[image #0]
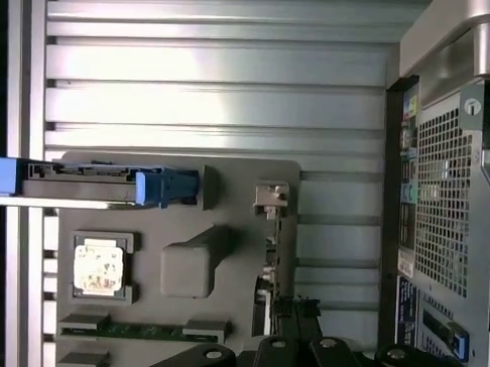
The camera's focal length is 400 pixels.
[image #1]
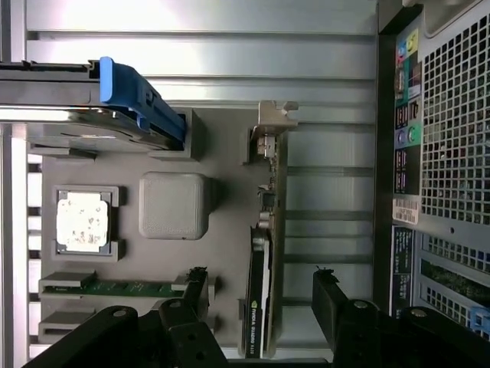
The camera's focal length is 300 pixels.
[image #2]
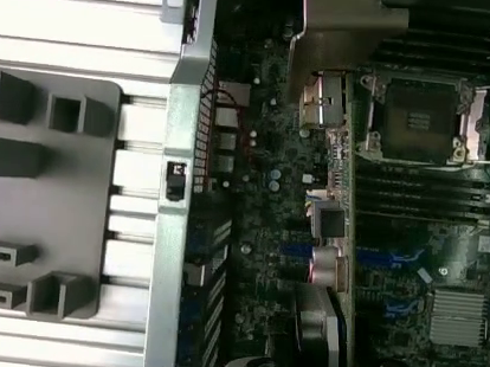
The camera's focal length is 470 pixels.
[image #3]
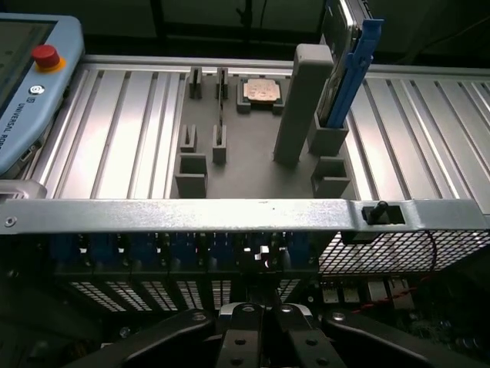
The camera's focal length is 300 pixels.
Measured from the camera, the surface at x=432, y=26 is 1403 mm away.
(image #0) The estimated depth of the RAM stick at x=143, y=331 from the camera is 351 mm.
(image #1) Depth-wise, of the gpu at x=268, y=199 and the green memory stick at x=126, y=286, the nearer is the gpu.
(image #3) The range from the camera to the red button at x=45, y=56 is 385 mm.
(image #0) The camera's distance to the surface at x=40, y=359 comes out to 380 mm.
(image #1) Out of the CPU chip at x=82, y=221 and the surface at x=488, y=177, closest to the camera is the surface at x=488, y=177.
